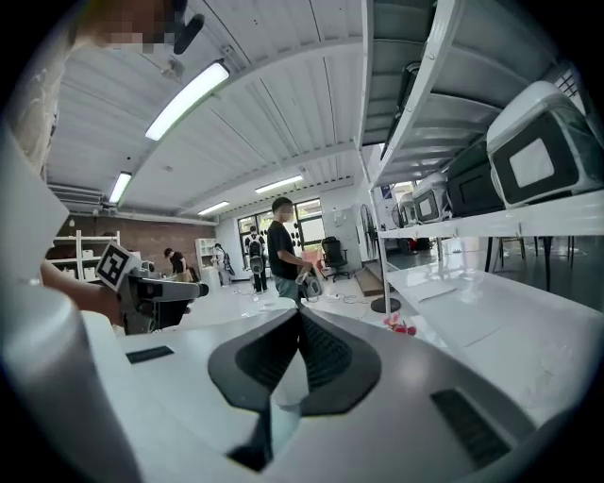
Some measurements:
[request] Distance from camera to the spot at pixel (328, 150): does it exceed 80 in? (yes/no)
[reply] Yes
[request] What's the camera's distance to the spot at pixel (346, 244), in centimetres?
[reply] 395.6 cm
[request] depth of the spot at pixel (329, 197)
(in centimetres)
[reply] 429.7 cm
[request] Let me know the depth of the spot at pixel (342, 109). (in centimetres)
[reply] 168.9 cm
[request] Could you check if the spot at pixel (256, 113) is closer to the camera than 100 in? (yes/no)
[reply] Yes
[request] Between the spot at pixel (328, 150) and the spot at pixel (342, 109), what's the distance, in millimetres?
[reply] 939 mm
